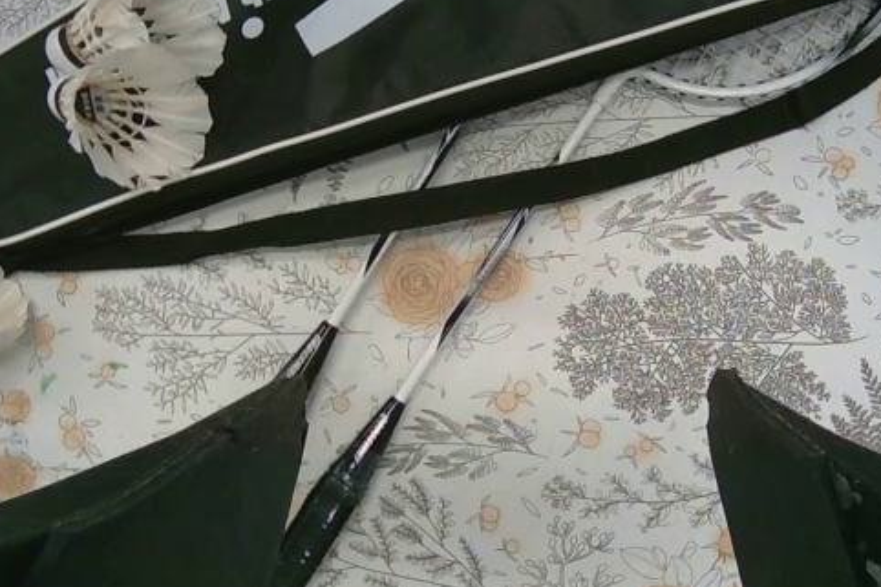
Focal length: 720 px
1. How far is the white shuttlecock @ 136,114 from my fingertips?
31.2 centimeters
